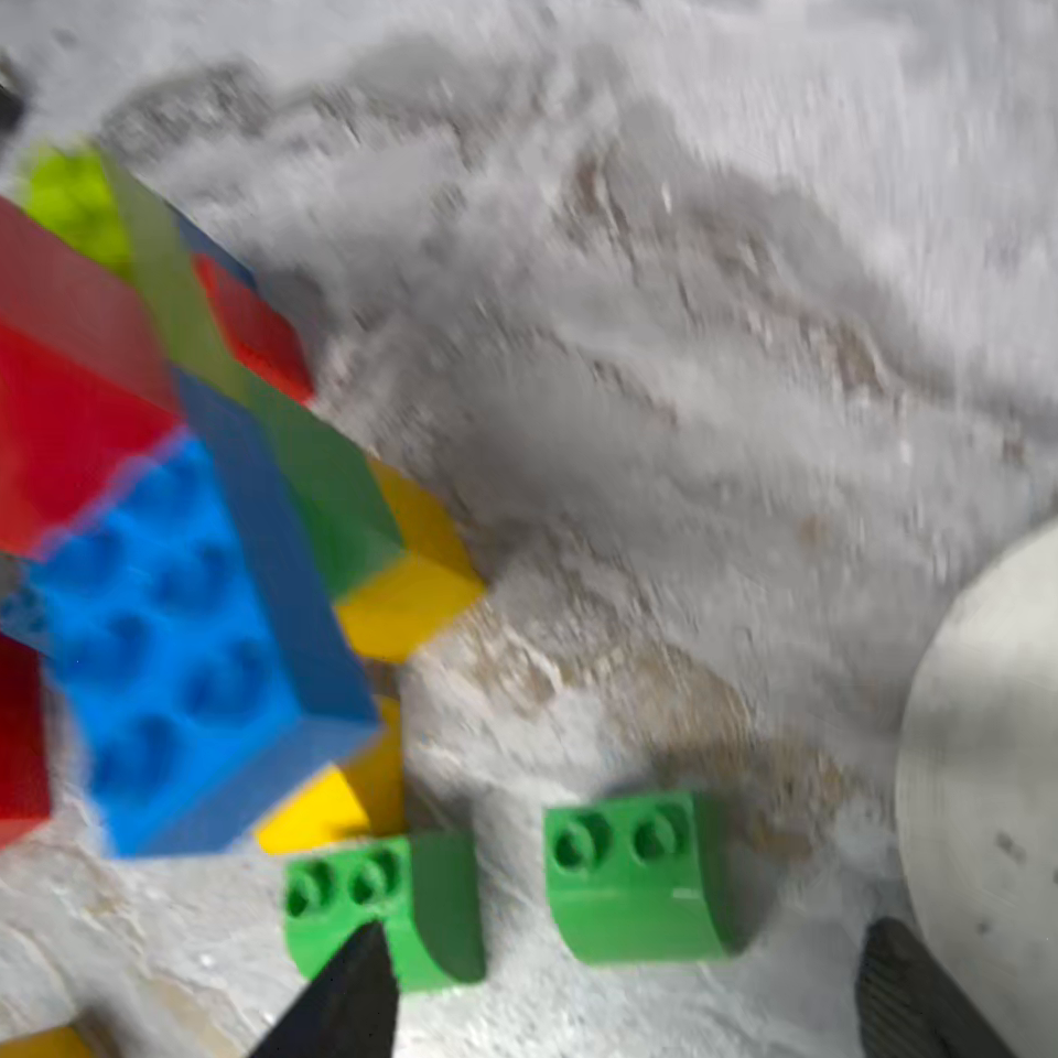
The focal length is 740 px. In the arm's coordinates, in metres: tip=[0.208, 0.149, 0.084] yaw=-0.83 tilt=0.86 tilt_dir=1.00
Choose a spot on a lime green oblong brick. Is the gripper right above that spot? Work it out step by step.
Lime green oblong brick: pixel (638, 881)
Going straight down, the gripper lands at: (715, 931)
Error right in the image ≈ -0.012 m
Error up in the image ≈ 0.009 m
Image right, in the arm's axes = (cos(yaw), sin(yaw)) = (cos(-0.83), sin(-0.83)) = (0.675, -0.738)
Image up, in the arm's axes = (-sin(yaw), cos(yaw)) = (0.738, 0.675)
Move = error right * image right + error up * image up = -0.012 * (0.675, -0.738) + 0.009 * (0.738, 0.675) = (-0.001, 0.015) m
Target = tip + move = (0.208, 0.149) + (-0.001, 0.015) = (0.207, 0.164) m
Length of the move = sqrt((-0.001)^2 + 0.015^2) = 0.015 m
Lined up (within 0.02 m)? 0.015 < 0.02, so yes
